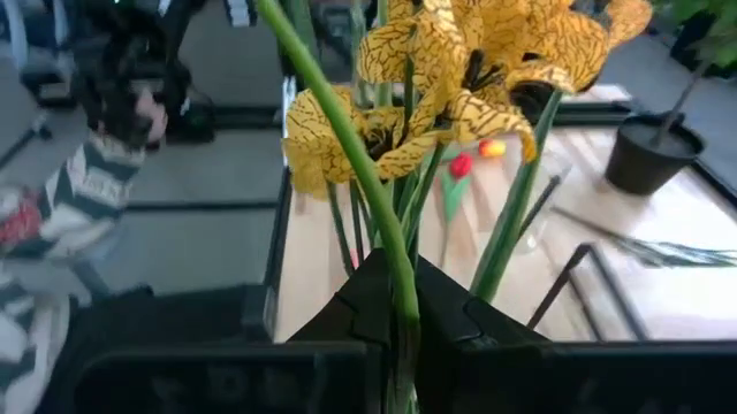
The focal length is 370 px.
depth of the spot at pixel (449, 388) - 6.3 centimeters
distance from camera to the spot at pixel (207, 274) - 147.8 centimeters
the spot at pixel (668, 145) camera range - 58.7 centimeters
